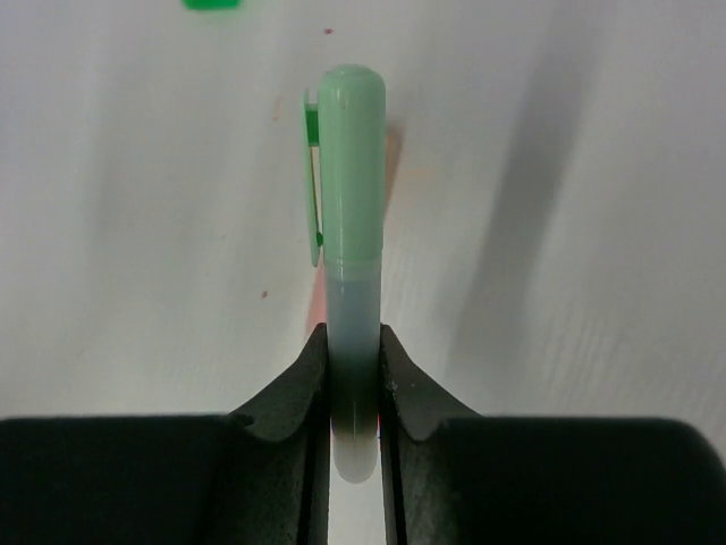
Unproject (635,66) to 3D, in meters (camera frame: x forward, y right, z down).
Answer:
(0.177, 0.111, -0.084)

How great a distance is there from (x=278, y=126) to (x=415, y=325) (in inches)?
4.89

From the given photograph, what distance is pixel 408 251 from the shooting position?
0.690ft

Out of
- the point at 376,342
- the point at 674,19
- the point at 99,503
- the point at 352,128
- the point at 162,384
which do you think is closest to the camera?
the point at 99,503

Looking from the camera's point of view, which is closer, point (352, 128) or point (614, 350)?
point (352, 128)

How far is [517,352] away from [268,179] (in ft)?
0.493

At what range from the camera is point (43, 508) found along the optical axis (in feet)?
0.100

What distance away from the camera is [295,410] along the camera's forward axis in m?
0.080

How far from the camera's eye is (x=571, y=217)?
0.612ft

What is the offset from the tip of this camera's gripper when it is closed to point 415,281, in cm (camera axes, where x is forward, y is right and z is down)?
(6.1, 2.8, -1.7)

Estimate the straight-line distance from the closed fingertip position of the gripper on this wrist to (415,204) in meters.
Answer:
0.084

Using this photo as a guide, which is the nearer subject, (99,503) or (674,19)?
(99,503)

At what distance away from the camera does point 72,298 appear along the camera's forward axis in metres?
0.285

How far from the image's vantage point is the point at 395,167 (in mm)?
211

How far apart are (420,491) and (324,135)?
2.77 inches

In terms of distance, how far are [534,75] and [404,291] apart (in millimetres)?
110

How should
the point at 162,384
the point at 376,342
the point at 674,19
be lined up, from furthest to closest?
the point at 162,384
the point at 674,19
the point at 376,342

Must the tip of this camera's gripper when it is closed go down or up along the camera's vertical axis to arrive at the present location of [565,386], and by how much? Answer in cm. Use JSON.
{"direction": "down", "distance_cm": 2.8}

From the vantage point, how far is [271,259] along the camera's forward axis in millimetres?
235

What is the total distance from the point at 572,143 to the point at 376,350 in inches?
5.21

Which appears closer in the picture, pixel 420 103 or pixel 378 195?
pixel 378 195

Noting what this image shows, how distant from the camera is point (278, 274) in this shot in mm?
234

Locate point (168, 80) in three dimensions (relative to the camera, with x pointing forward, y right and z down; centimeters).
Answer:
(25.3, -11.1, -11.2)

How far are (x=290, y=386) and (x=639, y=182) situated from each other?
0.164 meters

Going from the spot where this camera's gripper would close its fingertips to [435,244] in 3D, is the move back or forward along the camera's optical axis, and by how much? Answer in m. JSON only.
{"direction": "forward", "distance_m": 0.057}

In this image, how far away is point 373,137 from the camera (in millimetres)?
94

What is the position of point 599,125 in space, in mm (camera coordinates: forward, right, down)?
(182, 99, -61)
